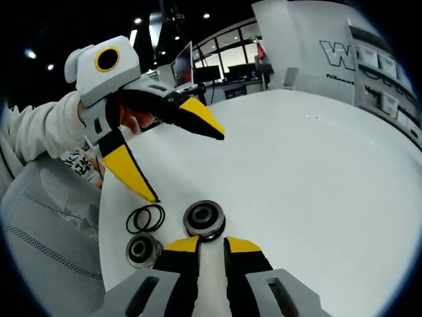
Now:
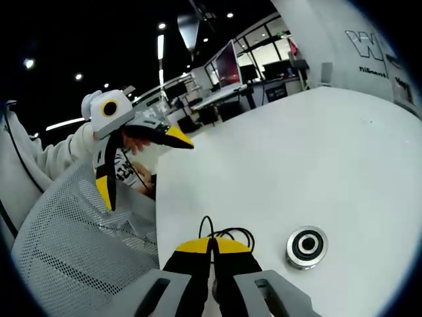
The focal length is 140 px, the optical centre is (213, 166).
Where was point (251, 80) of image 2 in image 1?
[213, 81]
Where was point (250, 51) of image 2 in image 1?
[219, 53]
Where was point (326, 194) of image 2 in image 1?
[238, 178]
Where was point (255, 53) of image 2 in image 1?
[223, 54]
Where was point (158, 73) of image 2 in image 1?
hidden
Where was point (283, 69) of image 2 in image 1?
[247, 72]
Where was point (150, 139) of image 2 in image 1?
moved
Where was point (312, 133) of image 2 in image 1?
[245, 128]
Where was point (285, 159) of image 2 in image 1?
[210, 149]
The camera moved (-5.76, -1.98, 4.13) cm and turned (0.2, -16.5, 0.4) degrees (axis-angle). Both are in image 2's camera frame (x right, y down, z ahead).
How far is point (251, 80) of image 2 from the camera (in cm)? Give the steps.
Match in image 1: (213, 81)
Lens distortion: too large to triangulate
Depth ~ 209.5 cm
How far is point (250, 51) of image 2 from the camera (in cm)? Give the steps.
Match in image 1: (219, 53)
Lens distortion: too large to triangulate
Depth ~ 279.7 cm
